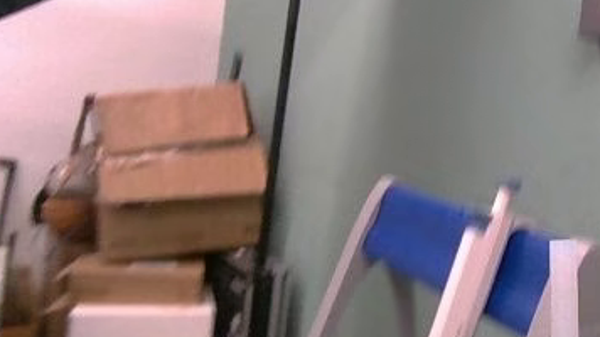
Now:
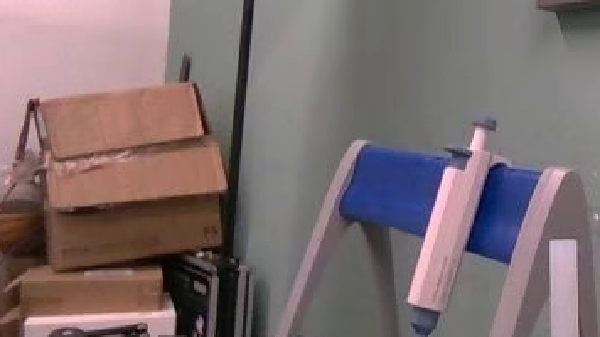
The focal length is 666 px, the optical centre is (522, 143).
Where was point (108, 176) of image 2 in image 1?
[156, 172]
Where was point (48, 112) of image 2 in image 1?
[102, 107]
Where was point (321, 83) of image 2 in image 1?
[363, 92]
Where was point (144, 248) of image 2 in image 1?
[187, 242]
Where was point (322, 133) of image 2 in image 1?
[362, 143]
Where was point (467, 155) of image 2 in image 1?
[488, 220]
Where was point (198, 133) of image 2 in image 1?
[243, 134]
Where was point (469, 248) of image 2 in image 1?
[487, 311]
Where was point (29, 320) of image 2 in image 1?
[77, 309]
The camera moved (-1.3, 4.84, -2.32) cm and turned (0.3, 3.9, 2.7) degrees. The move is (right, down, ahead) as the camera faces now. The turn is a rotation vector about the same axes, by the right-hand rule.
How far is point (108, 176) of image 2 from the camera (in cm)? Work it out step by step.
In image 1: (156, 172)
Lens distortion: small
Corrected for the turn = (156, 172) rotated by (-0.3, -3.9, -2.7) degrees = (96, 196)
Shift in y = 196 - 176 = 20 px
Pixels from centre = 196 - 143 = 53 px
Depth = (focal length * move down - pixels from centre * move ahead) / shift = (666 * 4.84 - 53 * (-2.32)) / 20 = (3223.44 - (-122.96)) / 20 = 3346.4 / 20 = 167.3 cm
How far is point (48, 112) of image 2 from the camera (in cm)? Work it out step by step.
In image 1: (102, 107)
Lens distortion: too large to triangulate
Estimated depth ≈ 166.1 cm
